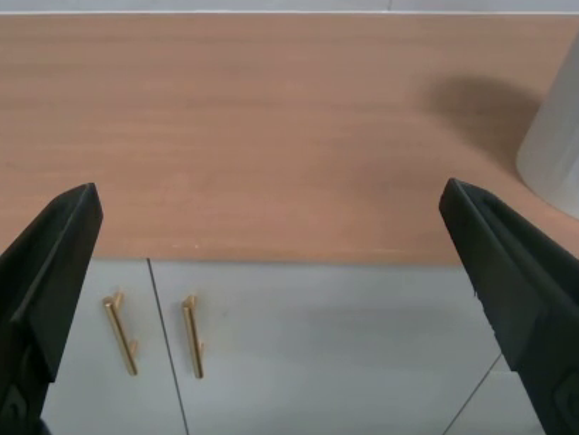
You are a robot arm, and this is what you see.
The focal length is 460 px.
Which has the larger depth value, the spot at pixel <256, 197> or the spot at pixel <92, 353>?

The spot at pixel <92, 353>.

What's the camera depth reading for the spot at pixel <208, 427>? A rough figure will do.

Roughly 77 centimetres.

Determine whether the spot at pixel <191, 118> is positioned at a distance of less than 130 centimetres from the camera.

Yes.

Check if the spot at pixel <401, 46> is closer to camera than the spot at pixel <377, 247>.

No.

